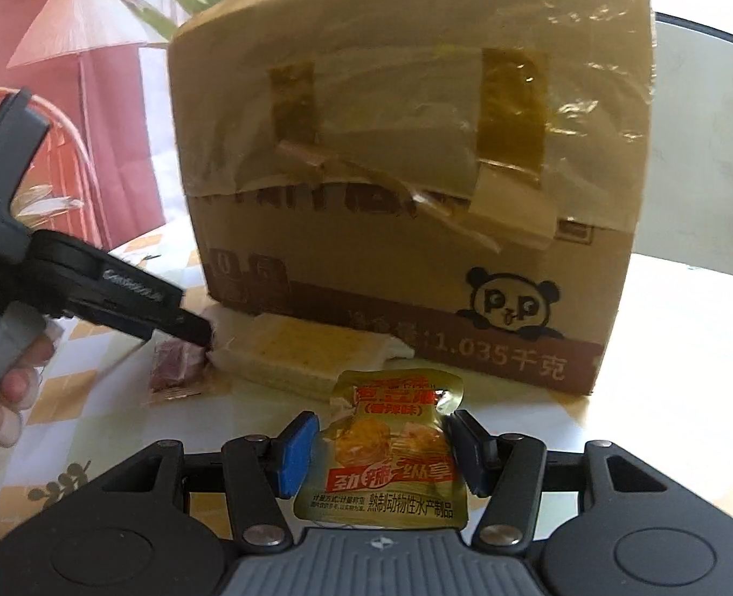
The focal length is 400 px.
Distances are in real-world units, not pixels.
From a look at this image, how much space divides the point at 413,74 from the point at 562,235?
97mm

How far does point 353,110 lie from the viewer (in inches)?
7.04

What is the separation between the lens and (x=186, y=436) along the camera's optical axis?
0.19 meters

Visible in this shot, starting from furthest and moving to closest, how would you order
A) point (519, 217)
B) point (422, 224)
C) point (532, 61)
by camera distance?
1. point (422, 224)
2. point (519, 217)
3. point (532, 61)

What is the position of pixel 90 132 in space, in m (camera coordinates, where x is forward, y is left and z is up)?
(0.453, 0.405, 0.248)

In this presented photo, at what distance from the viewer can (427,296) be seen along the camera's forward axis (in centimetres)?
21.2

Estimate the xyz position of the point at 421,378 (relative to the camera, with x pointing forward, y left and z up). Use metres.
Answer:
(0.139, -0.019, -0.028)

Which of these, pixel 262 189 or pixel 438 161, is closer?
pixel 438 161

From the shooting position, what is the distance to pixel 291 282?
25.8 cm

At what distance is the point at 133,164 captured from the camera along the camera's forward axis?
0.54 meters

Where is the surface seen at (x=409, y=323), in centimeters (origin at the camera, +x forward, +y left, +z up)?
(22.6, -2.4, -1.5)

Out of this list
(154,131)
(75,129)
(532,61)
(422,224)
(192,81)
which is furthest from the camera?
(154,131)

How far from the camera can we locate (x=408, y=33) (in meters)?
0.15

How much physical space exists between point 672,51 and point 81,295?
5.122 ft

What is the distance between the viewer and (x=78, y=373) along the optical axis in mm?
246

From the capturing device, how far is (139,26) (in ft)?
1.49

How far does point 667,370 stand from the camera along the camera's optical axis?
7.92 inches

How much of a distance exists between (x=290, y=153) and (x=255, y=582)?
0.20 metres

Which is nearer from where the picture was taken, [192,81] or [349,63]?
[349,63]

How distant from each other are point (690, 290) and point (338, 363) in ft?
1.10

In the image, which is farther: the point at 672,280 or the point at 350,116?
the point at 672,280

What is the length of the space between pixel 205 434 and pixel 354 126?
0.17 metres

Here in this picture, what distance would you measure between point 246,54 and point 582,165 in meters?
0.18
